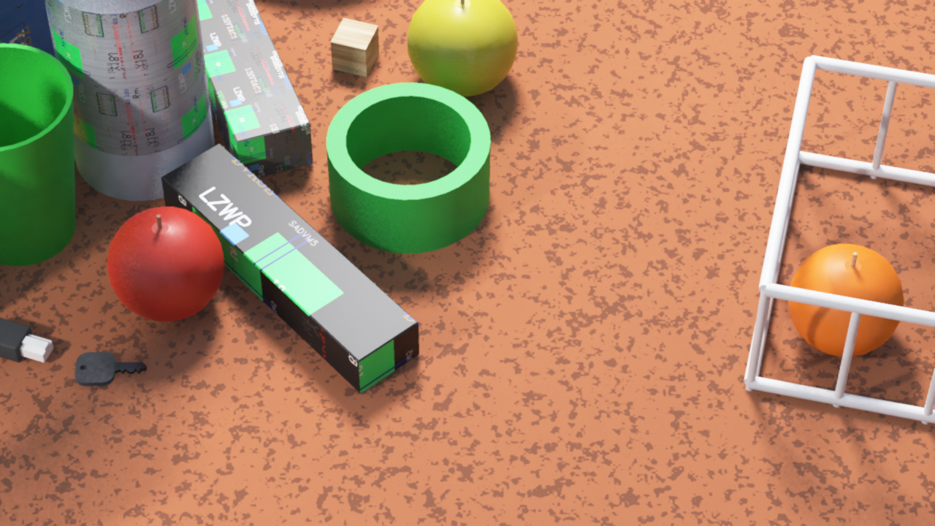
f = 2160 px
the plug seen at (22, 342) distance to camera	1.2 metres.
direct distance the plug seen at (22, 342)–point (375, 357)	0.2 metres.
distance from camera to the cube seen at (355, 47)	1.4 metres.
